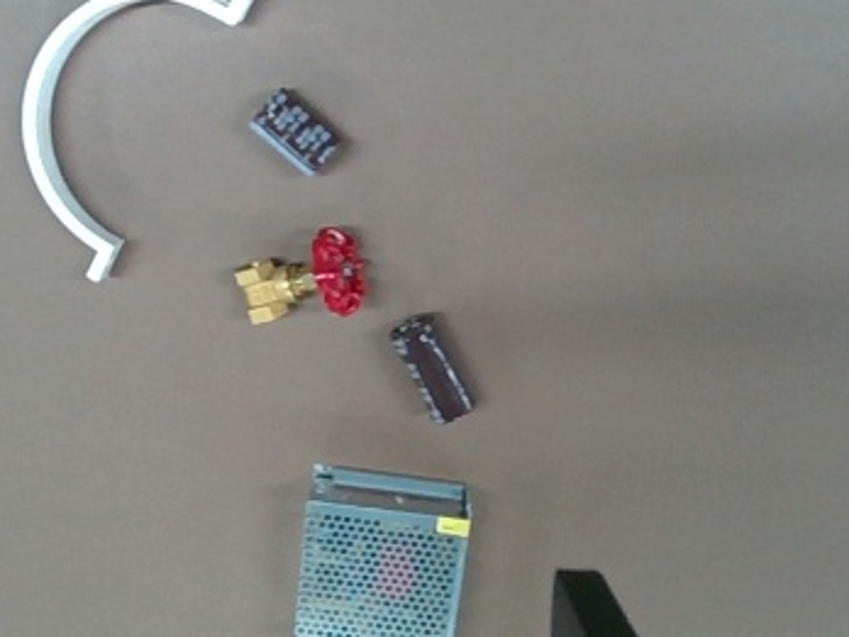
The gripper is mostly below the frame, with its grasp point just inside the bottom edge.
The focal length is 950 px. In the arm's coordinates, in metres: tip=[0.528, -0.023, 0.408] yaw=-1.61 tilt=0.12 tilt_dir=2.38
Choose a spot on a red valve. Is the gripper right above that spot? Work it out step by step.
Red valve: at (337, 264)
Where the gripper would land: (369, 245)
Offset right in the picture: about -0.017 m
Offset up in the picture: about -0.006 m
Picture right, in the arm's axes = (cos(yaw), sin(yaw)) = (cos(-1.61), sin(-1.61)) = (-0.039, -0.999)
Picture up, in the arm's axes = (-sin(yaw), cos(yaw)) = (0.999, -0.039)
Move = offset right * picture right + offset up * picture up = -0.017 * (-0.039, -0.999) + (-0.006) * (0.999, -0.039) = (-0.005, 0.017) m
Target = tip + move = (0.528, -0.023) + (-0.005, 0.017) = (0.523, -0.006) m
Length of the move = sqrt((-0.005)^2 + 0.017^2) = 0.018 m
Lined up (within 0.02 m)? 0.018 < 0.02, so yes
